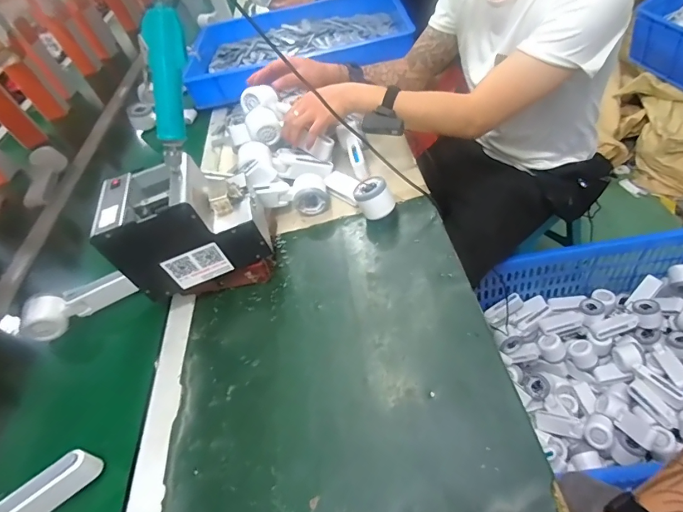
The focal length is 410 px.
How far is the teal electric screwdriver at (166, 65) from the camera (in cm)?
51.7
